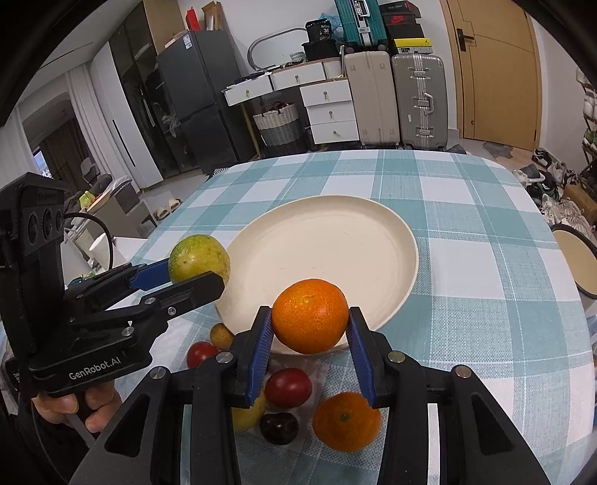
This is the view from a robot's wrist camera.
In terms of distance from the viewer, the dark fruit at (278, 429) is, compared with the small yellow fruit at (222, 334), closer.
Toward the red tomato at (288, 388), the green fruit at (199, 257) must move in the image in this vertical direction: down.
To sit at the horizontal centre of the frame, the green fruit at (199, 257) should move right.
Against the small yellow fruit at (222, 334), in depth from the camera, the orange at (309, 316) is closer.
